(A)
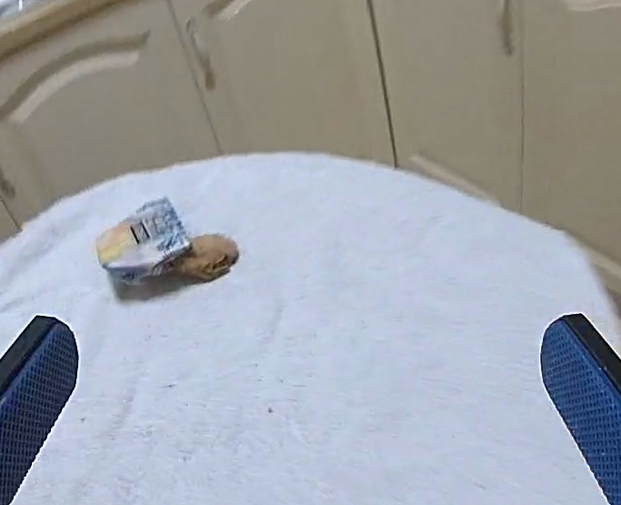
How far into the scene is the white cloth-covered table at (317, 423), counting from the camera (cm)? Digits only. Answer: 29.8
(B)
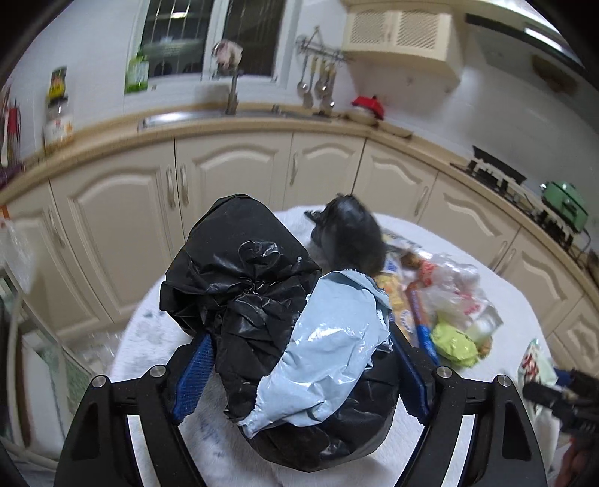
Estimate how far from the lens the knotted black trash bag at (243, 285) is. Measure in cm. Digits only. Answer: 10.2
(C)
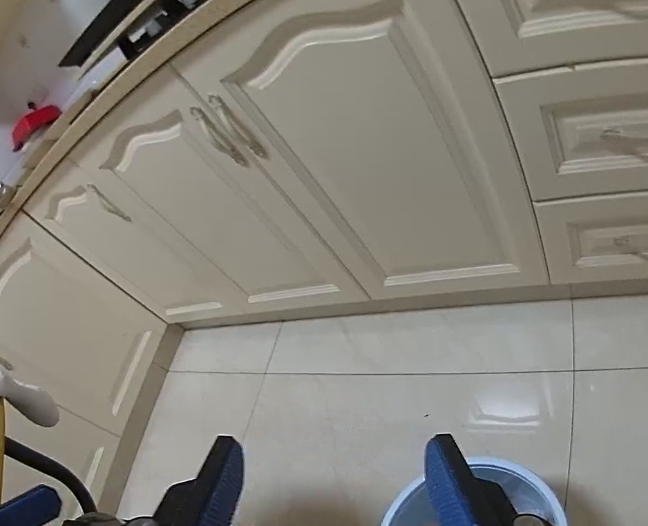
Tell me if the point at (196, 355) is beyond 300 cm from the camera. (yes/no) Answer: no
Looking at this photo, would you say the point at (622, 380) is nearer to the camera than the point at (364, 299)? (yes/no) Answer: yes
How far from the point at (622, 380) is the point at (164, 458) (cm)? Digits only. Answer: 126.1
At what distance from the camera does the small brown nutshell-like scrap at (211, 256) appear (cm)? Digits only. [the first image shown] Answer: 38.6
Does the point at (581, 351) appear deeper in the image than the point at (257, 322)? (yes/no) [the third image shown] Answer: no
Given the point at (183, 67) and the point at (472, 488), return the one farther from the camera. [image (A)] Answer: point at (183, 67)
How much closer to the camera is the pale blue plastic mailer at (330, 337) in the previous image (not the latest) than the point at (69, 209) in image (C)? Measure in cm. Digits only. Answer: 91.9
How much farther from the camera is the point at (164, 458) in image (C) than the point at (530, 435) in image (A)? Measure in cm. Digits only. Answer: 90.5
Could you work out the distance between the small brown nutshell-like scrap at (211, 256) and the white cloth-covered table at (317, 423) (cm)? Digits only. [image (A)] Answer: 14.6
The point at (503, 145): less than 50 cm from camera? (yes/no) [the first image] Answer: no
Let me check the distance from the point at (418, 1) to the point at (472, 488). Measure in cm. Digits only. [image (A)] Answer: 98.7
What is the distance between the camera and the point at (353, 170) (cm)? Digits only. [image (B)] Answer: 112.2
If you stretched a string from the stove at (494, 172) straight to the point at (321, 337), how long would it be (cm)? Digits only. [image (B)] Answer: 116.9
